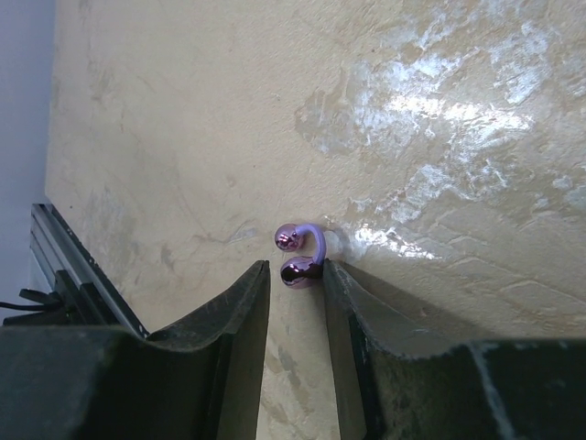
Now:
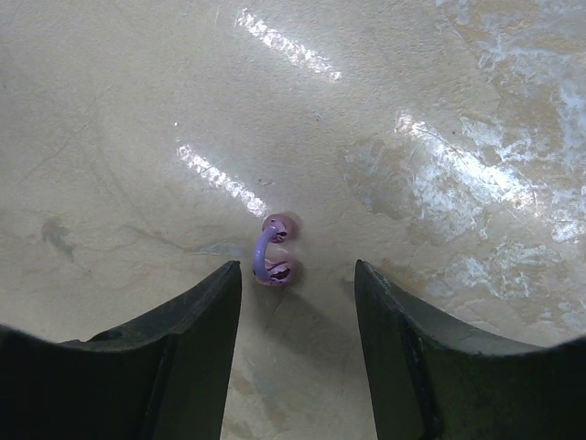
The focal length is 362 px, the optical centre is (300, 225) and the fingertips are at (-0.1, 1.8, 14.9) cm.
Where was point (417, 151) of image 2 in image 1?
[349, 84]
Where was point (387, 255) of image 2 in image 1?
[350, 193]
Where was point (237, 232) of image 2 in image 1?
[248, 215]
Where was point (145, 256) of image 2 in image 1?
[205, 256]
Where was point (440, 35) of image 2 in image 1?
out of view
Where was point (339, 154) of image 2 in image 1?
[296, 119]
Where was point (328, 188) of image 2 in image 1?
[295, 151]
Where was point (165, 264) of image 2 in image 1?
[215, 259]
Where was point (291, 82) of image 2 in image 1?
[259, 81]
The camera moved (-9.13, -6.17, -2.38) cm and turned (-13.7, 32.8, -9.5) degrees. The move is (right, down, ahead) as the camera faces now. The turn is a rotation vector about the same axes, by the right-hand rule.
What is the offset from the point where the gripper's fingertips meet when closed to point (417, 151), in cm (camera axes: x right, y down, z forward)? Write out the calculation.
Match in image 1: (349, 84)
Lens distortion: small
Corrected for the turn = (349, 84) rotated by (13.7, -32.8, 9.5) degrees = (160, -53)
Parallax in x = 160 - 417 = -257 px
Pixels from centre = 160 - 300 = -140 px
Depth = (focal length · move right - pixels from centre · move ahead) / parallax = (362 · (-9.13) - (-140) · (-2.38)) / (-257) = (-3305.06 - 333.2) / (-257) = -3638.26 / (-257) = 14.2 cm
Right of the camera = (x - centre x) · depth / focal length = (417 - 300) · 14.2 / 362 = 4.6 cm
Down from the camera = (y - centre y) · depth / focal length = (151 - 225) · 14.2 / 362 = -2.9 cm
Offset = (right, down, depth) - fingertips = (4.6, -2.9, 14.2) - (-0.1, 1.8, 14.9) = (4.7, -4.7, -0.7) cm
Would closing now pinch that exact spot? no
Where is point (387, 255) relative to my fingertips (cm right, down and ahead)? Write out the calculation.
Match in image 1: (350, 193)
Lens distortion: small
Corrected for the turn = (350, 193) rotated by (13.7, -32.8, 9.5) degrees = (142, 84)
Parallax in x = 142 - 387 = -245 px
Pixels from centre = 142 - 300 = -158 px
Depth = (focal length · move right - pixels from centre · move ahead) / parallax = (362 · (-9.13) - (-158) · (-2.38)) / (-245) = (-3305.06 - 376.04) / (-245) = -3681.1 / (-245) = 15.0 cm
Right of the camera = (x - centre x) · depth / focal length = (387 - 300) · 15.0 / 362 = 3.6 cm
Down from the camera = (y - centre y) · depth / focal length = (255 - 225) · 15.0 / 362 = 1.2 cm
Offset = (right, down, depth) - fingertips = (3.6, 1.2, 15.0) - (-0.1, 1.8, 14.9) = (3.7, -0.6, 0.1) cm
Would closing now pinch that exact spot? maybe
